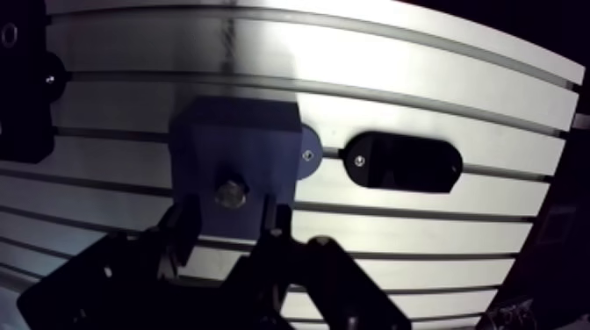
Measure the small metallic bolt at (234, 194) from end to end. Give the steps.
Physical size ≈ 1.6 cm
Endpoints: (216, 194), (245, 194)
Size in pixels = 245 − 216 = 29 px
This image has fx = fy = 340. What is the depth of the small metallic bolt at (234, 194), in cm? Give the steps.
Depth = focal length × physical size / size in pixels = 340 × 1.6 / 29 = 18.8 cm
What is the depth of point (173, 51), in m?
0.22
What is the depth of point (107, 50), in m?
0.22
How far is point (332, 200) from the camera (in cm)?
28.0
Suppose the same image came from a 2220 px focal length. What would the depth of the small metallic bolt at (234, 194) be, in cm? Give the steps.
Depth = focal length × physical size / size in pixels = 2220 × 1.6 / 29 = 122.5 cm
